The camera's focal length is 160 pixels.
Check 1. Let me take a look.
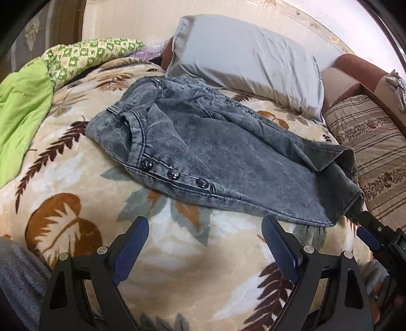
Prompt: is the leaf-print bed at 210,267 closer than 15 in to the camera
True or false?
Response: true

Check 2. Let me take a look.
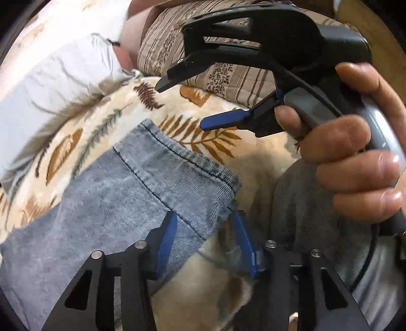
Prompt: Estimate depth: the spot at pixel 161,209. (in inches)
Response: 6.5 in

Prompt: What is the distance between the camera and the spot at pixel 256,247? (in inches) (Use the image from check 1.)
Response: 7.7 in

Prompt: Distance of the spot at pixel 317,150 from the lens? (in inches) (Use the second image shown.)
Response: 2.8 in

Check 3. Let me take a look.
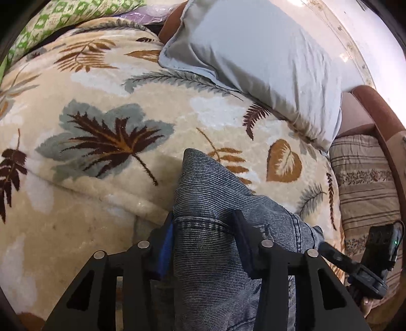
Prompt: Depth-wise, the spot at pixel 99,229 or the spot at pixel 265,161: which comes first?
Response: the spot at pixel 99,229

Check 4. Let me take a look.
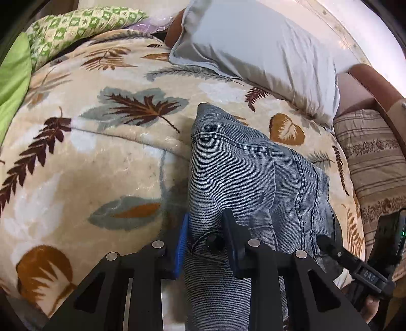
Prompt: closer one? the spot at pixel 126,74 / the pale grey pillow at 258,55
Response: the spot at pixel 126,74

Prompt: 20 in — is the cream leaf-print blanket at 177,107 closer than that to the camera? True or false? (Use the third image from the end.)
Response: true

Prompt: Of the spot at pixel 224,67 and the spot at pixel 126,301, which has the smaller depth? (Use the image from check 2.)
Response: the spot at pixel 126,301

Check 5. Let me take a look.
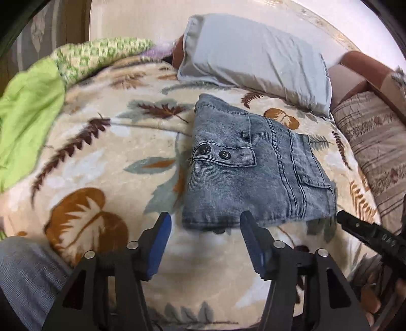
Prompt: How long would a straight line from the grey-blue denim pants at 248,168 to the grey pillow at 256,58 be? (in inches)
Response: 18.6 in

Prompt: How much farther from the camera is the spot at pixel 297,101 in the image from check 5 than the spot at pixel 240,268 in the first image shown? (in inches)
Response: 12.2 in

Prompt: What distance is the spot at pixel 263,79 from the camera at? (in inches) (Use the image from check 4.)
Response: 14.6 in

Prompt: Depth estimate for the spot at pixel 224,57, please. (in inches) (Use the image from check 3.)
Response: 10.2 in

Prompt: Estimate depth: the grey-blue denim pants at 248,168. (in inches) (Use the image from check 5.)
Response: 7.3 in

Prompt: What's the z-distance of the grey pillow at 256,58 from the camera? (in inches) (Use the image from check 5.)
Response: 16.6 in

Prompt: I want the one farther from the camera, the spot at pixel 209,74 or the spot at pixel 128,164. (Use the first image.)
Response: the spot at pixel 209,74

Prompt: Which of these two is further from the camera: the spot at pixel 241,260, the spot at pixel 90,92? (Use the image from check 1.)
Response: the spot at pixel 90,92

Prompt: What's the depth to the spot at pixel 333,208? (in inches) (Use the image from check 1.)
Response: 10.1 in

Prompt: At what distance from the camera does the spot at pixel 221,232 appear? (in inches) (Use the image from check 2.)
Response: 6.4 in

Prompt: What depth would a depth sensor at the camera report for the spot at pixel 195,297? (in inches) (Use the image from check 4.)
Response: 3.7 in

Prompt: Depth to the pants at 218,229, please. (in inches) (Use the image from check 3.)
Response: 4.2 in

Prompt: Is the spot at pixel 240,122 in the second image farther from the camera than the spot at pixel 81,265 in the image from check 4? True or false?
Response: true

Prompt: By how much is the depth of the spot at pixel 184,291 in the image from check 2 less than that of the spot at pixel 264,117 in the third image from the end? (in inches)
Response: 8.8 in

